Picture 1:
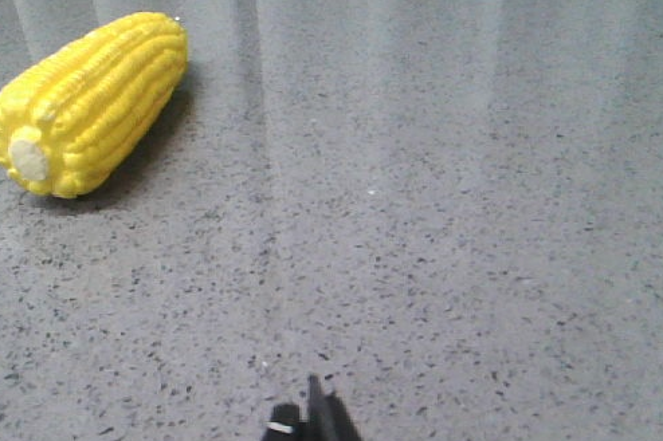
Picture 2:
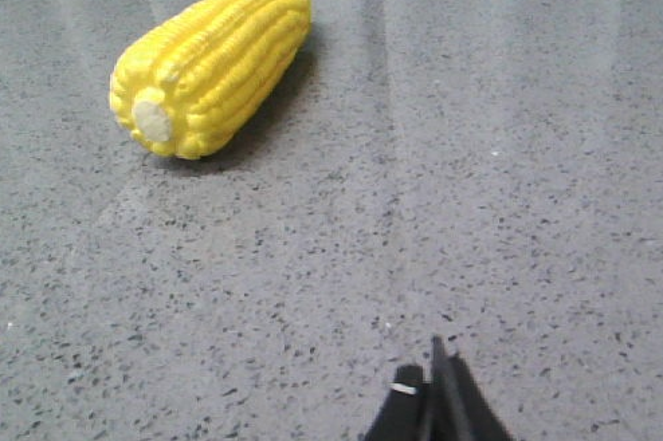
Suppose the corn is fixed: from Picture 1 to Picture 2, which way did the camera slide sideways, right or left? Left
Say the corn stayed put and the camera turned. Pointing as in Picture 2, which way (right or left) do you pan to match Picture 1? Right
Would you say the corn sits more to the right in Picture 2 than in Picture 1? Yes
